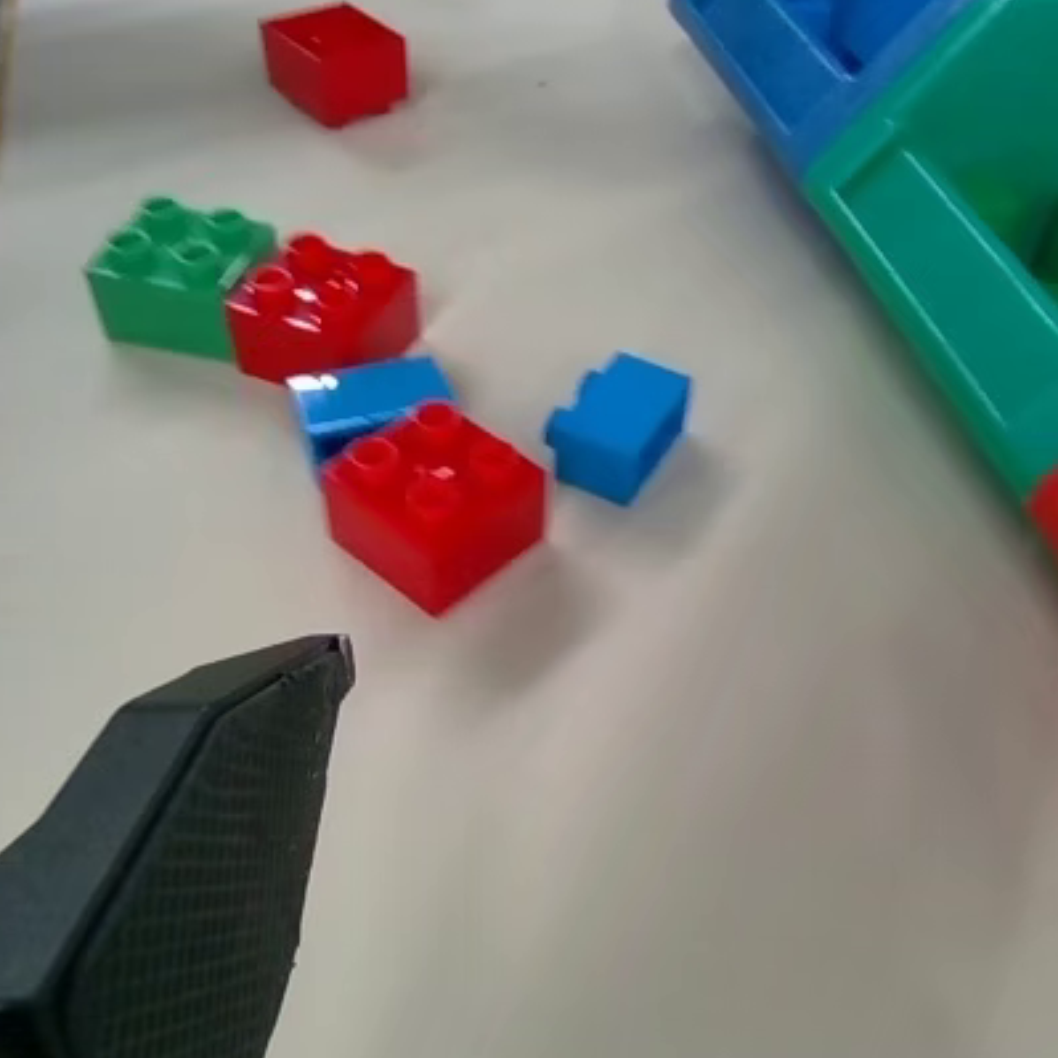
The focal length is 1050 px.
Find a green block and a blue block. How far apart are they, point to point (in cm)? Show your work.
Green block: at (165, 271), depth ~ 23.5 cm
Blue block: at (624, 422), depth ~ 22.6 cm
Offset in the image plane ~ 11.0 cm
Depth offset = 23.5 - 22.6 = 0.9 cm
Distance = sqrt(offset in the image plane**2 + depth offset**2) = sqrt(11.0**2 + 0.9**2) = 11.0 cm
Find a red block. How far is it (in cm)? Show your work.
Location: (436, 502)
Edges: (359, 557), (507, 446)
Apparent size = sqrt((507 - 359)**2 + (557 - 446)**2) = 185 px
Actual size ~ 3.7 cm
Depth = focal length * actual size / apparent size = 1050 * 3.7 / 185 = 21.0 cm
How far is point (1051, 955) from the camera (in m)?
0.17
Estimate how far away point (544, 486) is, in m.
0.21
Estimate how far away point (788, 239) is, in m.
0.31
